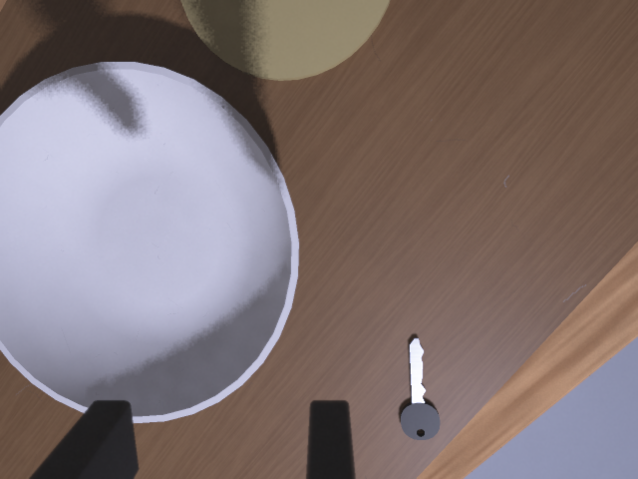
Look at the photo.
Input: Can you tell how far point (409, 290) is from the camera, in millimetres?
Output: Roughly 212 mm.
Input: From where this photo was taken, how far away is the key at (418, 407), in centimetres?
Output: Depth: 21.5 cm.
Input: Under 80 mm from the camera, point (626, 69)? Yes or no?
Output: no
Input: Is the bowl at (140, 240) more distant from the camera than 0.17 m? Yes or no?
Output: yes
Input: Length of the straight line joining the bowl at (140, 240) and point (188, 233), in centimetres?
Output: Roughly 2.6 cm in a straight line.
